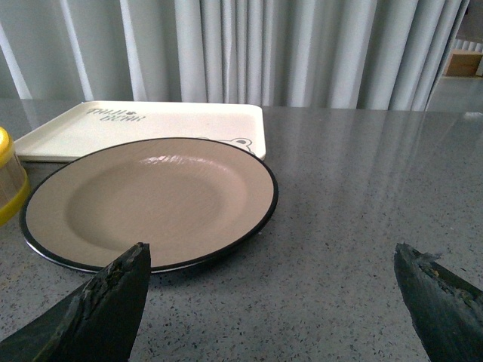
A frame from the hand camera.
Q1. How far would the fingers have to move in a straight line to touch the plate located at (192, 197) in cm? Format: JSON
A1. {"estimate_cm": 23.5}

